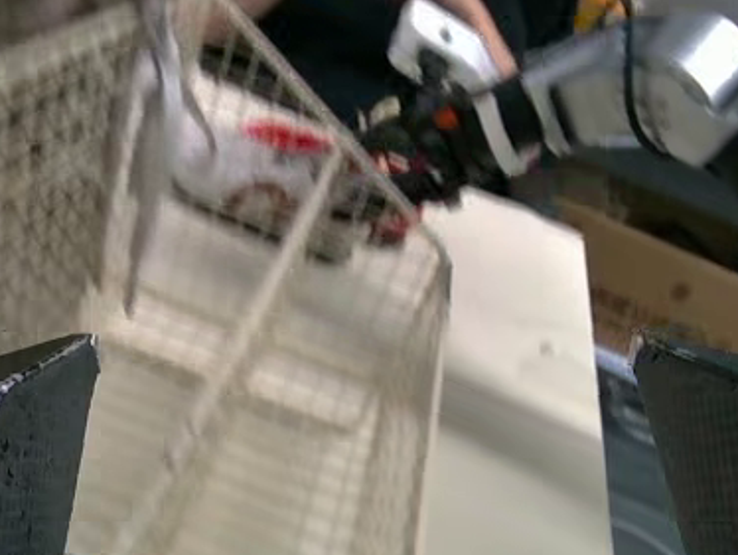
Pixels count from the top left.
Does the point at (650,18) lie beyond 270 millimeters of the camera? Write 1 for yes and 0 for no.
1
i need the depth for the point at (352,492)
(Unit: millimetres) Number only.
351
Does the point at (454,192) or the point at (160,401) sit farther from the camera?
point at (454,192)
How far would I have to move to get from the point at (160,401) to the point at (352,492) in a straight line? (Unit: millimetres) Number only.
96
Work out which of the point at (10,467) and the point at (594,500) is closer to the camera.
point at (10,467)
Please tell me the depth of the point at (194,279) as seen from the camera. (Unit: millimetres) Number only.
433
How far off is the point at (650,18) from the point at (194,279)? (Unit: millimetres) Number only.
286
